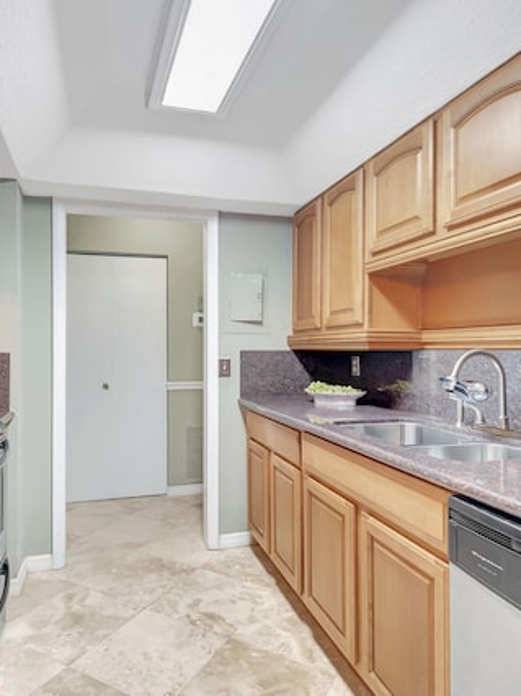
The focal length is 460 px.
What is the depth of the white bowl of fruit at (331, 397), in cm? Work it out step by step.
Opposite edges: (305, 388), (363, 396)
Physical size: about 31.2 cm
Size in the image = sqrt((363 - 305)^2 + (396 - 388)^2) = 59 px
Depth = focal length * physical size / size in the image = 460 * 31.2 / 59 = 243.3 cm
